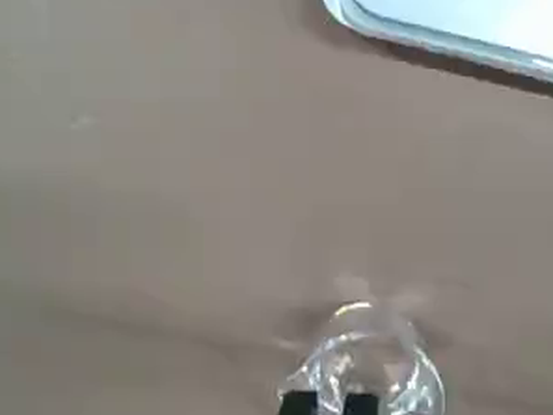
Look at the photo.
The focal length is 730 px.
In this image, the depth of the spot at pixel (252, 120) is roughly 0.345 m.
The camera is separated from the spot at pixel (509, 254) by 0.335 m.
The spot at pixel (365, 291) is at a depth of 0.345 m.
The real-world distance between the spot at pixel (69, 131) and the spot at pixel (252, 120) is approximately 0.086 m.
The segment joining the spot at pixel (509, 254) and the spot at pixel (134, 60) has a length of 0.199 m.
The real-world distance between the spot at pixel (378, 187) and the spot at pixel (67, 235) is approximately 0.150 m.
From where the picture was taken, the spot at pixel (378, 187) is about 0.340 m away.
